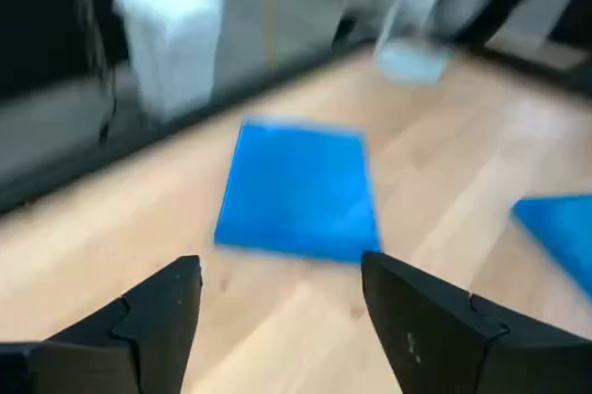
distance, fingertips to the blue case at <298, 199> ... 220mm
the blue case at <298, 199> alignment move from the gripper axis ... right: 37mm / down: 56mm
